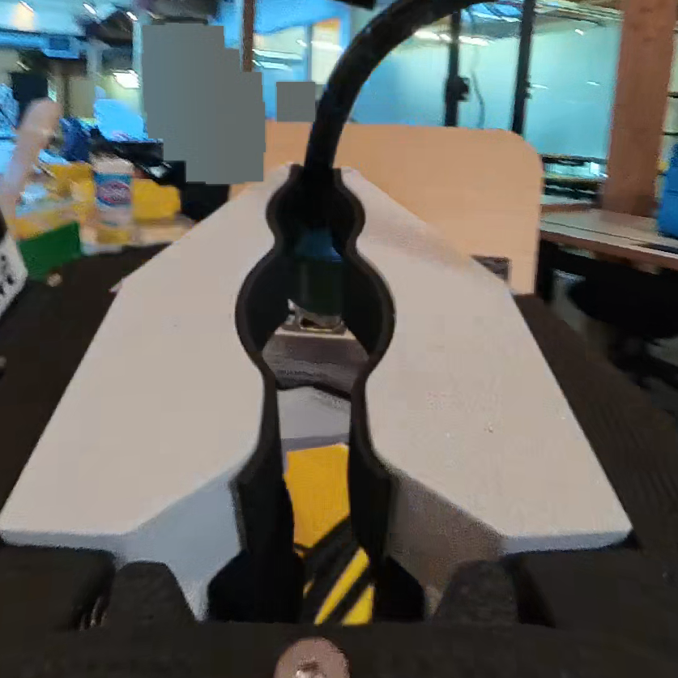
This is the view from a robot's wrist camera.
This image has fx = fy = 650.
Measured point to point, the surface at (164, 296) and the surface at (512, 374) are 5 cm apart.
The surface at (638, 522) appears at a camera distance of 7 cm.
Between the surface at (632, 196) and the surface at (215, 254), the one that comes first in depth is the surface at (215, 254).
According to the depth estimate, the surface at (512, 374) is 8 cm from the camera.
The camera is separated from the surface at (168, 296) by 9 cm.
